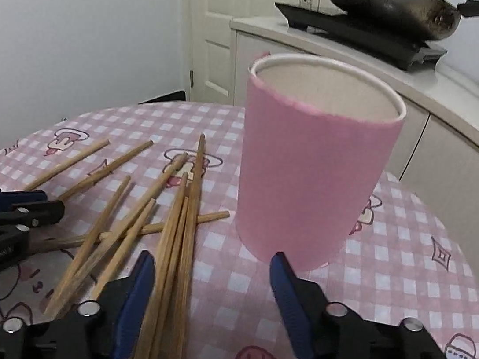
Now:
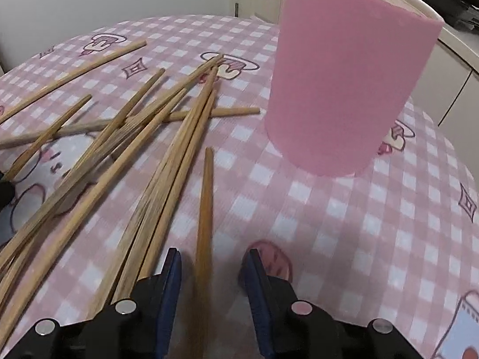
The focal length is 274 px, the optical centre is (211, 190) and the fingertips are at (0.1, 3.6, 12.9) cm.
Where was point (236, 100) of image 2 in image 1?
[204, 203]
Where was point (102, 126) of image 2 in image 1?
[78, 242]
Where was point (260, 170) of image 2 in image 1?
[237, 278]
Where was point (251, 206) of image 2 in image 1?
[233, 316]
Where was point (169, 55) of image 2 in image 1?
[133, 155]
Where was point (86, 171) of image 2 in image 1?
[70, 294]
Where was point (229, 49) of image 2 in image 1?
[191, 143]
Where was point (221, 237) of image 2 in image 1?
[210, 350]
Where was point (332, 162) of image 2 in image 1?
[305, 256]
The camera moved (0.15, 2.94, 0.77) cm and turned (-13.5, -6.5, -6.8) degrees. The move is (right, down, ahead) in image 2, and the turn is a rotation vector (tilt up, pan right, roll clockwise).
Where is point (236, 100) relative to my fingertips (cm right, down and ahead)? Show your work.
Same point in image 1: (204, 203)
Lens distortion: too large to triangulate
Depth by eye: about 19.3 cm
Right of the camera: about 1.8 cm
Down from the camera: about -6.6 cm
Offset = (right, down, depth) - fingertips = (1.8, -6.6, 19.3) - (0.1, 3.6, 12.9) = (1.7, -10.2, 6.4) cm
If I closed now, would that point be between the fingertips? no
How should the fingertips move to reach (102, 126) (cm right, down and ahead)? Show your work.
Same point in image 1: (78, 242)
Lens distortion: too large to triangulate
Depth by eye: about 17.7 cm
Right of the camera: about -7.6 cm
Down from the camera: about -4.5 cm
Offset = (right, down, depth) - fingertips = (-7.6, -4.5, 17.7) - (0.1, 3.6, 12.9) = (-7.7, -8.1, 4.8) cm
If I closed now, would that point be between the fingertips? no
